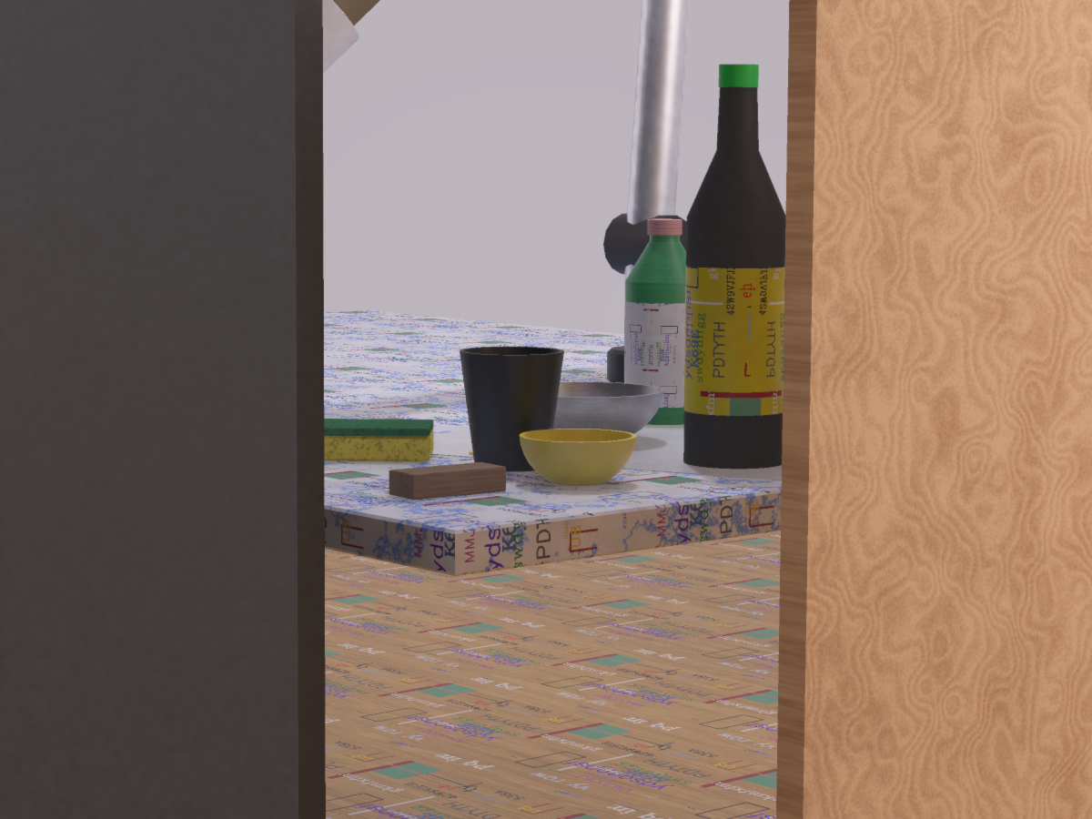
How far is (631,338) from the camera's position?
2198 mm

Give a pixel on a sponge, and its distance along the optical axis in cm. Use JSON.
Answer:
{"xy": [378, 439], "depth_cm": 193.5}

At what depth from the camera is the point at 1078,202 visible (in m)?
1.492

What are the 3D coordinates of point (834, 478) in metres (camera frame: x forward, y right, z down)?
(1.373, 0.156, 0.037)

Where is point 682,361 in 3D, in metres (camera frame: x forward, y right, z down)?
(2.188, 0.117, -0.041)

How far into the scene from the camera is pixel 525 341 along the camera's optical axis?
10.028 feet

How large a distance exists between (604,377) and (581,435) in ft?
2.479

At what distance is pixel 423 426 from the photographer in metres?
1.950

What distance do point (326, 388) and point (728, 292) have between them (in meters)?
0.697

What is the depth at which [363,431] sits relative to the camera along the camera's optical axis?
6.347ft

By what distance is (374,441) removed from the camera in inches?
76.19

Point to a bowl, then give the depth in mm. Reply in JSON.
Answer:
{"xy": [577, 454], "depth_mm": 1790}

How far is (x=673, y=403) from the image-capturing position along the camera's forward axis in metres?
2.189

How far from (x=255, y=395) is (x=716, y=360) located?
0.474 m

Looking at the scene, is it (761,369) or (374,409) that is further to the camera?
(374,409)

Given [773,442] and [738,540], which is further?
[738,540]

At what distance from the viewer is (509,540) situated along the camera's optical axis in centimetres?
163.8

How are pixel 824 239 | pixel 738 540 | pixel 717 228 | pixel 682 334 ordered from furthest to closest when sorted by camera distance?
pixel 738 540 > pixel 682 334 > pixel 717 228 > pixel 824 239

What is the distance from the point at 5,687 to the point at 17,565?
92 mm
